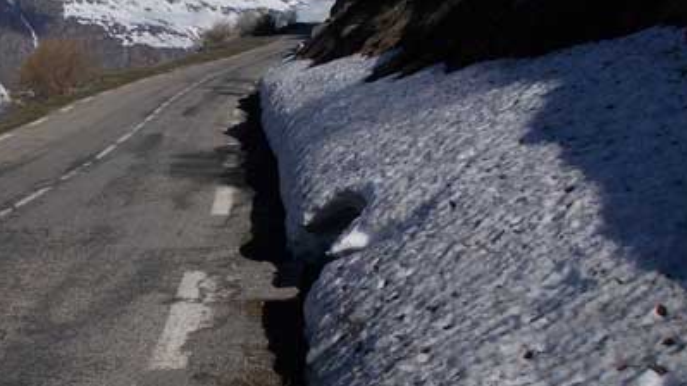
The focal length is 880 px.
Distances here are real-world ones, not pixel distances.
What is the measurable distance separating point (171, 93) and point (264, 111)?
1153cm

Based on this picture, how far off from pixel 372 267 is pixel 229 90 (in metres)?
23.6

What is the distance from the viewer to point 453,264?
595 centimetres

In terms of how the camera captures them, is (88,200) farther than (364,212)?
Yes

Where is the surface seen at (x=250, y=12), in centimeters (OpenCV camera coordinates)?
(-813, -1548, 7657)

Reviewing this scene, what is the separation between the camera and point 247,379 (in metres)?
5.56

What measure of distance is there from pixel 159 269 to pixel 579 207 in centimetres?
389

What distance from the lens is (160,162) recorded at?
15.0m

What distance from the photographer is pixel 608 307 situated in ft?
15.7

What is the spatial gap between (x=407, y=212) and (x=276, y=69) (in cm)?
1975

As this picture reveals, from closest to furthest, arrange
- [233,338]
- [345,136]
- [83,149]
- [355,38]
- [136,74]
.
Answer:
[233,338] → [345,136] → [83,149] → [355,38] → [136,74]

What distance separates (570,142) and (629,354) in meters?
3.30

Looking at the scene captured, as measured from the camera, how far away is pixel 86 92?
3367cm

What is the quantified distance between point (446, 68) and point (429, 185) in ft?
18.7

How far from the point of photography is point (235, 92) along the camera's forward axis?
94.2 feet

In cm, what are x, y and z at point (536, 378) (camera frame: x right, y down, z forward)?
(92, 90, 440)

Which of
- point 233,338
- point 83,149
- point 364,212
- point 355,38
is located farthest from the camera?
point 355,38

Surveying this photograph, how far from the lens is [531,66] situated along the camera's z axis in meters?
10.5

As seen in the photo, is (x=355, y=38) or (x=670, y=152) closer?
(x=670, y=152)

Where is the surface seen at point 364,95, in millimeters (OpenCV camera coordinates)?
(275, -1459, 13631)

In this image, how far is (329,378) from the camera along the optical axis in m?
5.24

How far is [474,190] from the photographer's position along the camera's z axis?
7094 mm

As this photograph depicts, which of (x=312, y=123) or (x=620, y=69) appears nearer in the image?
(x=620, y=69)
